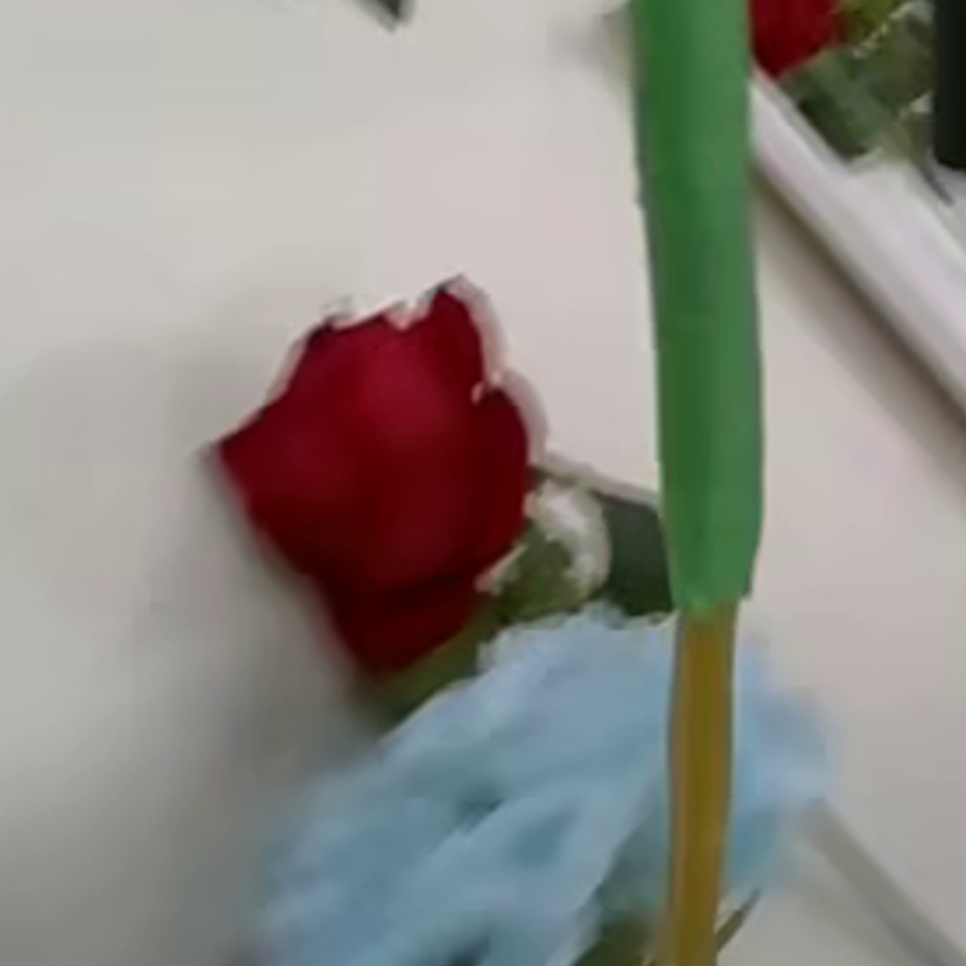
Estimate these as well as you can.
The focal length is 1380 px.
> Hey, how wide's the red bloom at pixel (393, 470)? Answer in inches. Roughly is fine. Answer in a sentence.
Width-wise, the red bloom at pixel (393, 470) comes in at 3 in.
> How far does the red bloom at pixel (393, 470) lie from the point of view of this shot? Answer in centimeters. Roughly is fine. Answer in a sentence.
In camera coordinates, the red bloom at pixel (393, 470) has a depth of 32 cm.
